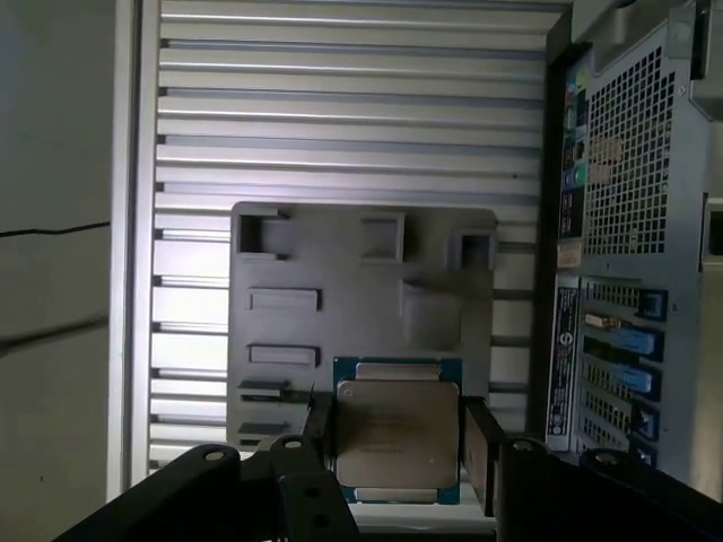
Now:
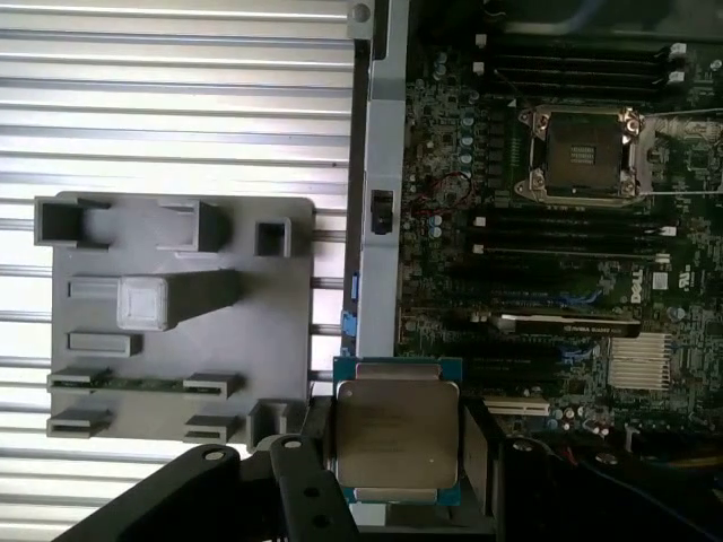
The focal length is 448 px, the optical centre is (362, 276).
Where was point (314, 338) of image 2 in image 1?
[494, 349]
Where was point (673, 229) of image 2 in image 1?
out of view
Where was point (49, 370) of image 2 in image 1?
[226, 384]
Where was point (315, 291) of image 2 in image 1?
[495, 303]
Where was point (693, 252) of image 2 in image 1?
out of view
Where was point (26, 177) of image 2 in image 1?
[201, 187]
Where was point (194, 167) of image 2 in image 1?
[375, 177]
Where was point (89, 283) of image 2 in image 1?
[273, 295]
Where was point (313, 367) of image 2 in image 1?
[491, 379]
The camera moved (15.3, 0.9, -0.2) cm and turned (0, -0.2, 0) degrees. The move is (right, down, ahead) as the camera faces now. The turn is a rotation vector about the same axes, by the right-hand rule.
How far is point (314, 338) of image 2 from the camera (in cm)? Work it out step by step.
Match in image 1: (494, 349)
Lens distortion: small
Corrected for the turn = (494, 349) rotated by (0, 0.2, 0) degrees = (496, 349)
Shift in x = 496 - 314 = 182 px
Pixels from centre = 496 - 362 = 134 px
Depth = (focal length * move right - pixels from centre * move ahead) / shift = (448 * 15.3 - 134 * (-0.2)) / 182 = (6854.4 - (-26.8)) / 182 = 6881.2 / 182 = 37.8 cm
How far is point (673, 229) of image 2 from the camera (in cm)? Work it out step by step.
Match in image 1: out of view, so can't triangulate
Depth by eye ≈ 33.0 cm
